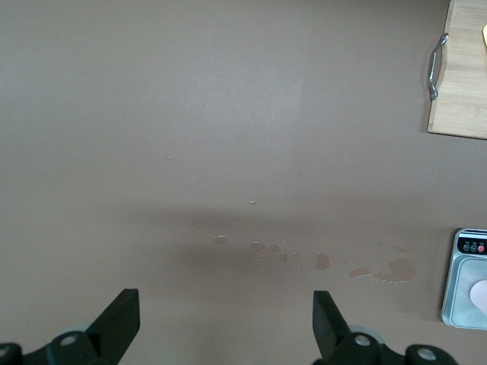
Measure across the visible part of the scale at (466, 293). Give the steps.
True span ~ 19.5 cm
Edges: (464, 229), (464, 328)
Apparent span = 328 - 229 = 99 px
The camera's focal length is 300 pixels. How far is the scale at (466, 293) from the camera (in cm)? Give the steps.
Depth = focal length * true span / apparent span = 300 * 19.5 / 99 = 59.1 cm
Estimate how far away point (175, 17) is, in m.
0.52
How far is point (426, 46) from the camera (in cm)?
53.9
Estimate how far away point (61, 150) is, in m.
0.55
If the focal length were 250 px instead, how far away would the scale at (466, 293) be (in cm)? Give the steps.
Depth = focal length * true span / apparent span = 250 * 19.5 / 99 = 49.2 cm
